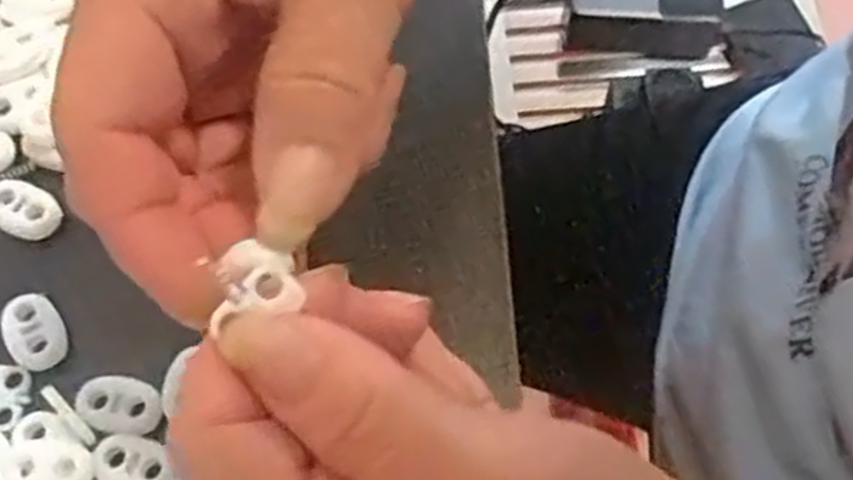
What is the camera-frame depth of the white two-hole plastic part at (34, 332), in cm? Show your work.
Edge pixels: (34, 293), (34, 372)
Actual size parallel to the image plane ≈ 2.2 cm
Size in the image = 372 − 293 = 79 px
Focal length ≈ 930 px
Depth = focal length × actual size / size in the image = 930 × 2.2 / 79 = 25.9 cm
